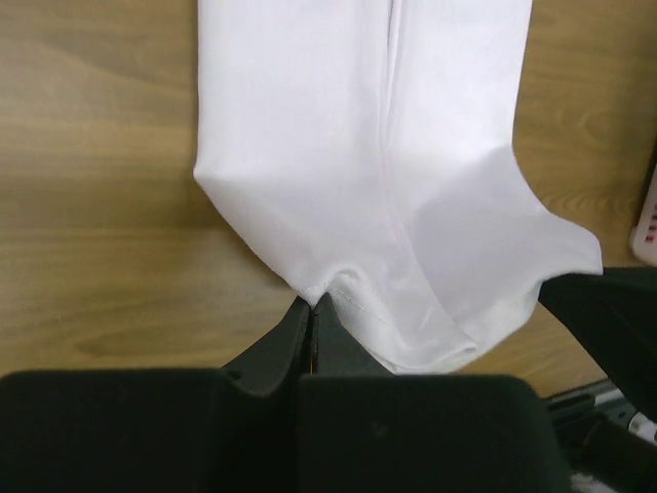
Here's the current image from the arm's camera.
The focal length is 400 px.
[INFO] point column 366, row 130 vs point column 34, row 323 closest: Point column 34, row 323
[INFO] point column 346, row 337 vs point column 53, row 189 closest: Point column 346, row 337
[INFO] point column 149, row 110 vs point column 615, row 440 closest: Point column 149, row 110
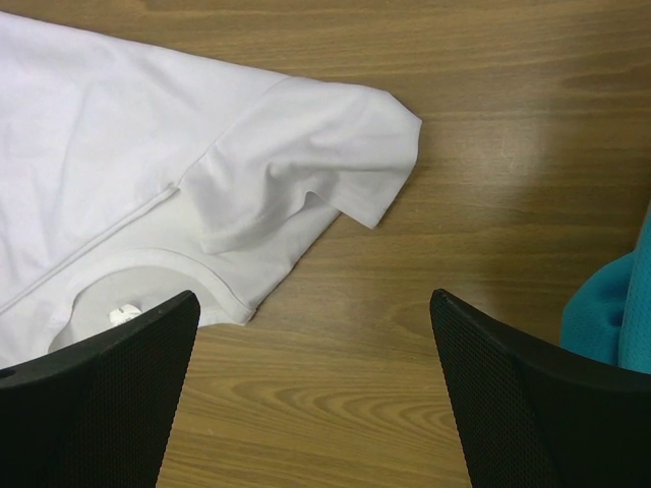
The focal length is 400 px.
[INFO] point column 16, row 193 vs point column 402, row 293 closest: Point column 402, row 293
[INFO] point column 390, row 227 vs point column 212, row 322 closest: Point column 390, row 227
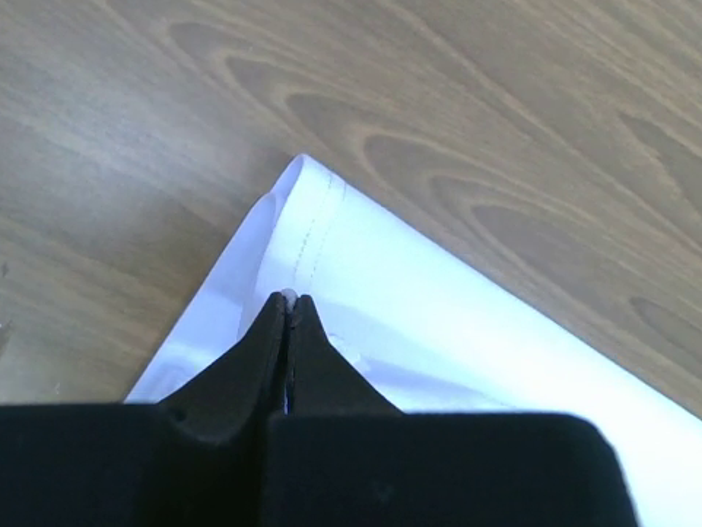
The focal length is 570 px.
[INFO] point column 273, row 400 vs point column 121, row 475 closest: Point column 121, row 475
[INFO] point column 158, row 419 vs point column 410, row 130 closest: Point column 158, row 419
